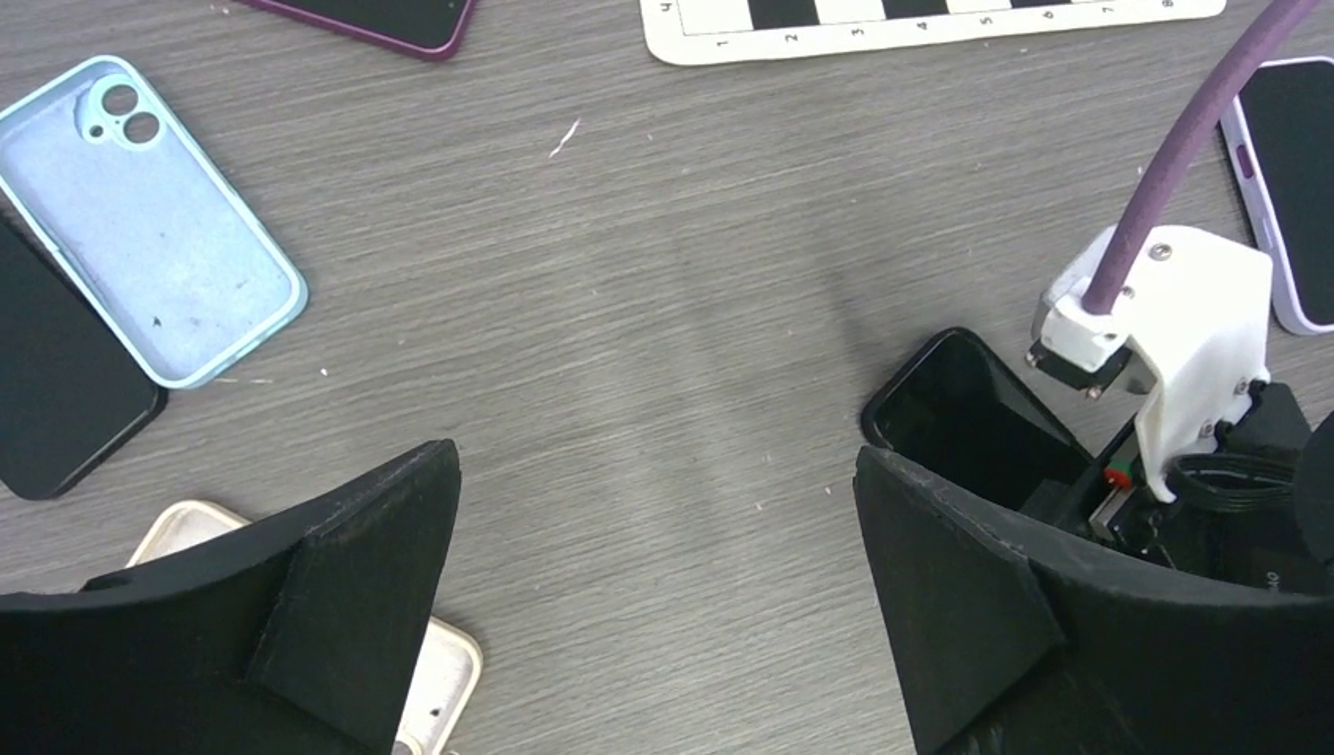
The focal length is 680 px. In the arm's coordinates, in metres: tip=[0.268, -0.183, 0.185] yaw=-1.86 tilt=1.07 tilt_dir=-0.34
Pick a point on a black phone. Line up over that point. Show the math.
Black phone: pixel (81, 400)
Going straight down, the gripper lands at: (617, 491)
Error right in the picture ≈ -0.233 m
Error up in the picture ≈ 0.036 m
Picture right, in the arm's axes = (cos(yaw), sin(yaw)) = (cos(-1.86), sin(-1.86)) = (-0.285, -0.958)
Picture up, in the arm's axes = (-sin(yaw), cos(yaw)) = (0.958, -0.285)
Move = error right × picture right + error up × picture up = -0.233 × (-0.285, -0.958) + 0.036 × (0.958, -0.285) = (0.101, 0.213) m
Target = tip + move = (0.268, -0.183) + (0.101, 0.213) = (0.369, 0.030) m
Length of the move = √(0.101² + 0.213²) = 0.236 m
Already lined up (within 0.02 m)? 0.236 ≥ 0.02, so no
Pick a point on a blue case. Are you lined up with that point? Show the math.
Blue case: pixel (145, 227)
Going straight down, the gripper lands at: (617, 491)
Error right in the picture ≈ -0.217 m
Error up in the picture ≈ 0.116 m
Picture right, in the arm's axes = (cos(yaw), sin(yaw)) = (cos(-1.86), sin(-1.86)) = (-0.285, -0.958)
Picture up, in the arm's axes = (-sin(yaw), cos(yaw)) = (0.958, -0.285)
Move = error right × picture right + error up × picture up = -0.217 × (-0.285, -0.958) + 0.116 × (0.958, -0.285) = (0.173, 0.175) m
Target = tip + move = (0.268, -0.183) + (0.173, 0.175) = (0.441, -0.008) m
Length of the move = √(0.173² + 0.175²) = 0.246 m
Lined up (within 0.02 m)? 0.246 ≥ 0.02, so no
